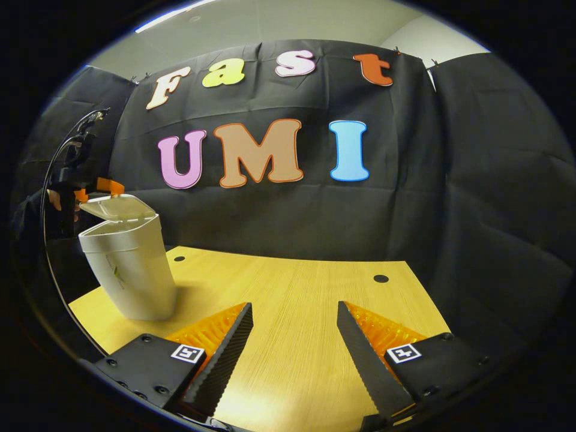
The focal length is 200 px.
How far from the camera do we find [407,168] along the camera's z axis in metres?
0.686

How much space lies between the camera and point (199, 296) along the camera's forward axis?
50.2 cm

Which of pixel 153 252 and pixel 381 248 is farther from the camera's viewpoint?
pixel 381 248

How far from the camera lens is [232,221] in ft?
2.752

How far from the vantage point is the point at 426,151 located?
65.6cm

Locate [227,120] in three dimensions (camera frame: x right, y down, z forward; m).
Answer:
(-0.264, -0.480, 0.748)

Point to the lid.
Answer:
(117, 206)

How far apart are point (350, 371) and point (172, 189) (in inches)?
40.68

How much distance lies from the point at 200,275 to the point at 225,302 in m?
0.216

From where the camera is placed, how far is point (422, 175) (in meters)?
0.679

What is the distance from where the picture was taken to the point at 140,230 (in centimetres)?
32.7

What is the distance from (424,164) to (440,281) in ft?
1.950

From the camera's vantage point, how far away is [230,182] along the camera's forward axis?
803mm

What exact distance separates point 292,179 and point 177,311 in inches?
25.83

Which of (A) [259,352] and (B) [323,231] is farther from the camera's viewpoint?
(B) [323,231]

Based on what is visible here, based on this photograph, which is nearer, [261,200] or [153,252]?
[153,252]

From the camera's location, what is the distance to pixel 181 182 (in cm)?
83.2

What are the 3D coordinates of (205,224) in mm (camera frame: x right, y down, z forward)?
(-383, 38, 864)
